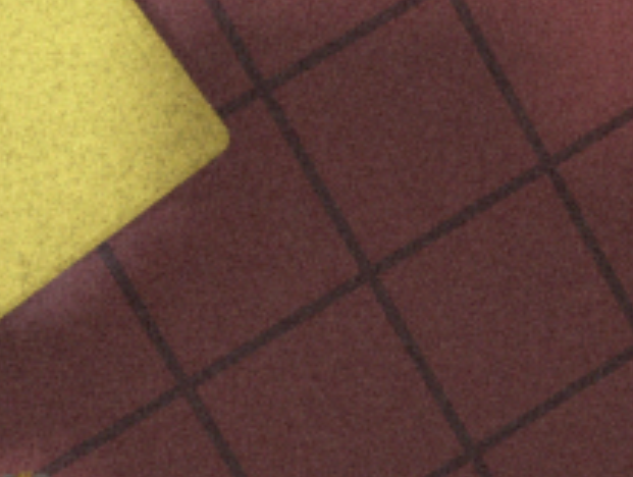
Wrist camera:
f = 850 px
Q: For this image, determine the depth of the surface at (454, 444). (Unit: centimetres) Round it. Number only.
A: 22
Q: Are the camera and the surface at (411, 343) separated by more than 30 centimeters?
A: No
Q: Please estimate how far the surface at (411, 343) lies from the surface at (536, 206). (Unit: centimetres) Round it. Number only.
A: 4
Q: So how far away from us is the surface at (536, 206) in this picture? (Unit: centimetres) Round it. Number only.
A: 22
